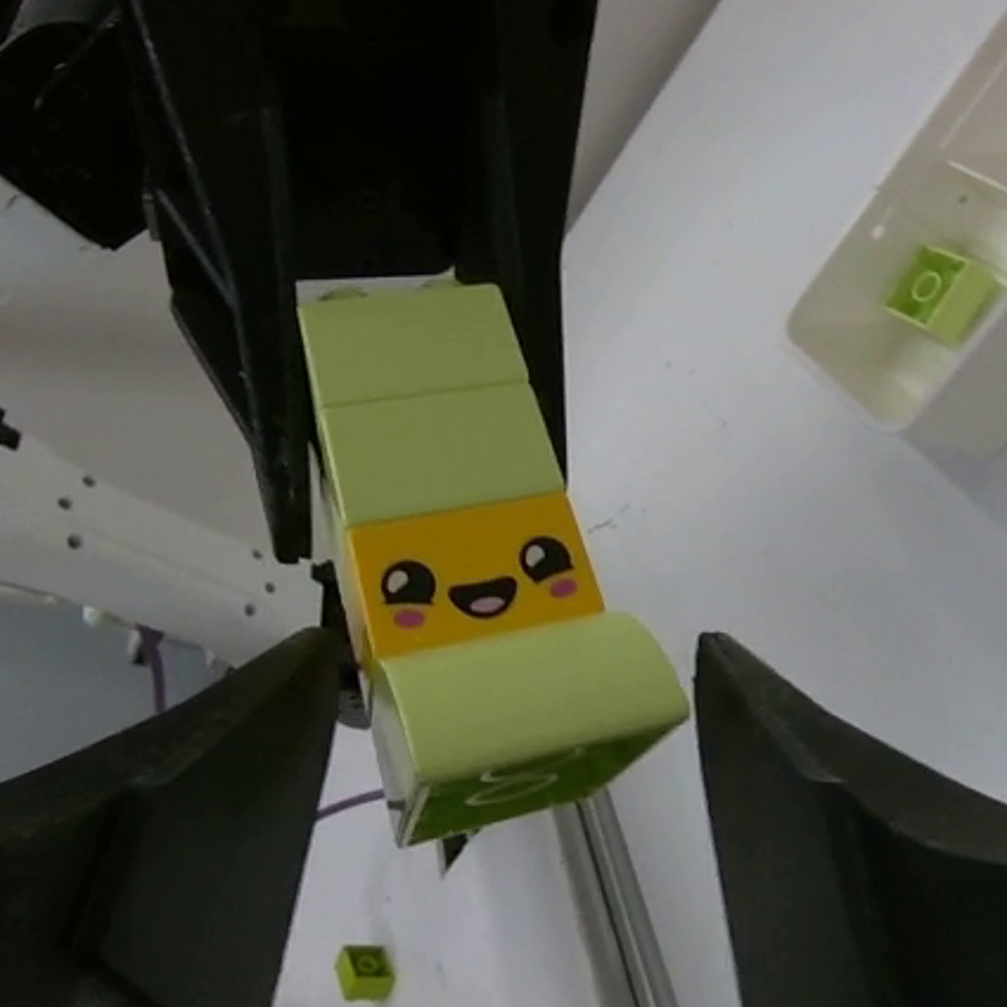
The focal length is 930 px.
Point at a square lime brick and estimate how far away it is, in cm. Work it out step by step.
Pixel: (437, 340)
Opposite edges: (306, 356), (512, 328)
Size in pixels = sqrt((512 - 306)^2 + (356 - 328)^2) = 208 px
Real size: about 3.1 cm
Distance from the camera = focal length * real size / size in pixels = 930 * 3.1 / 208 = 13.9 cm
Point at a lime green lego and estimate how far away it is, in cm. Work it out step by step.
Pixel: (946, 287)
Opposite edges: (923, 329), (967, 258)
Size in pixels = sqrt((967 - 923)^2 + (329 - 258)^2) = 84 px
Real size: about 3.5 cm
Distance from the camera = focal length * real size / size in pixels = 930 * 3.5 / 84 = 38.8 cm
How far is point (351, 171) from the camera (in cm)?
18.3
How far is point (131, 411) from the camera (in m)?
0.770
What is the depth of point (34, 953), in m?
0.065
